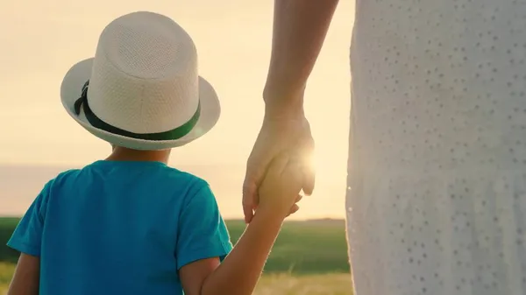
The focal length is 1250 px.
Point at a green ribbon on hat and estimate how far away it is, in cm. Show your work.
Position in the image: (128, 134)
Edge pixels: (74, 111), (188, 132)
Span in the image = √((188 - 74)² + (132 - 111)²) = 116 px
Physical span ≈ 17.8 cm
Depth = focal length × physical span / span in the image = 1250 × 17.8 / 116 = 191.8 cm
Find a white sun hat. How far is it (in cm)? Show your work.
Position in the image: (141, 87)
Edge pixels: (71, 69), (218, 104)
Span in the image = √((218 - 71)² + (104 - 69)²) = 151 px
Physical span ≈ 23.4 cm
Depth = focal length × physical span / span in the image = 1250 × 23.4 / 151 = 193.7 cm
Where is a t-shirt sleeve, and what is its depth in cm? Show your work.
Position in the image: (202, 229)
Edge pixels: (198, 259), (206, 184)
Span in the image = √((206 - 198)² + (259 - 184)²) = 75 px
Physical span ≈ 10.9 cm
Depth = focal length × physical span / span in the image = 1250 × 10.9 / 75 = 181.7 cm
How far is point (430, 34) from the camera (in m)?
1.363
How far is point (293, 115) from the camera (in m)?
1.574
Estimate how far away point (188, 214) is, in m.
1.797
